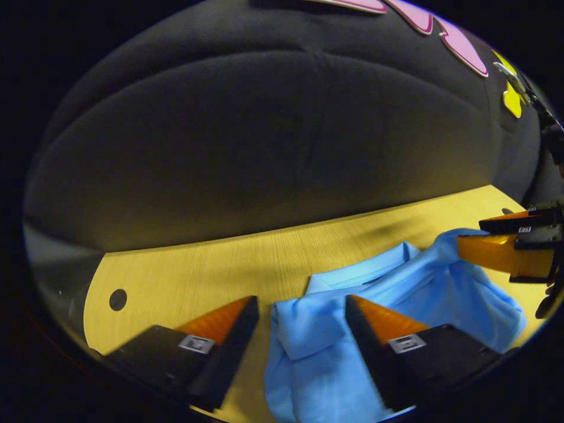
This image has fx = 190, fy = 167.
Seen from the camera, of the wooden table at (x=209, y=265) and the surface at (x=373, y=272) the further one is the wooden table at (x=209, y=265).
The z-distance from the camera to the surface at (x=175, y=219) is 21.1 cm.
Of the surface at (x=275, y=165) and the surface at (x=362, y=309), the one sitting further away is the surface at (x=275, y=165).
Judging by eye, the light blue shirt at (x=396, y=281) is 16.5 cm from the camera.
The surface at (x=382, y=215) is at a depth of 27.8 cm.
